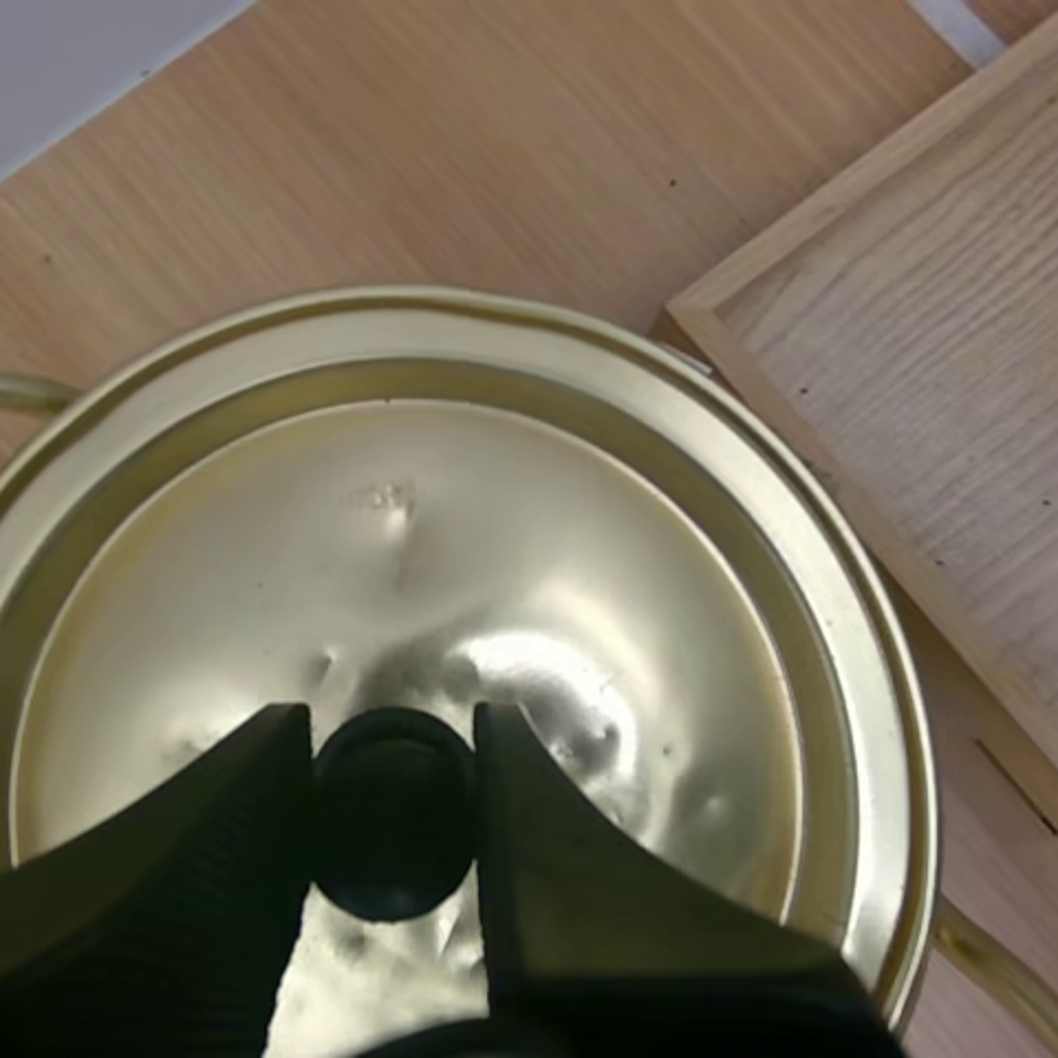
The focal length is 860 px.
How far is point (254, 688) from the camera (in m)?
0.14
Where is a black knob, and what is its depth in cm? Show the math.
Location: (393, 818)
Edges: (389, 923), (398, 709)
Size in the image = √((398 − 389)² + (923 − 709)²) = 214 px
Physical size ≈ 2.8 cm
Depth = focal length × physical size ÷ size in the image = 860 × 2.8 ÷ 214 = 11.3 cm
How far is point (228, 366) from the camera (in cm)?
14.6
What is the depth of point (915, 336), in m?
0.22
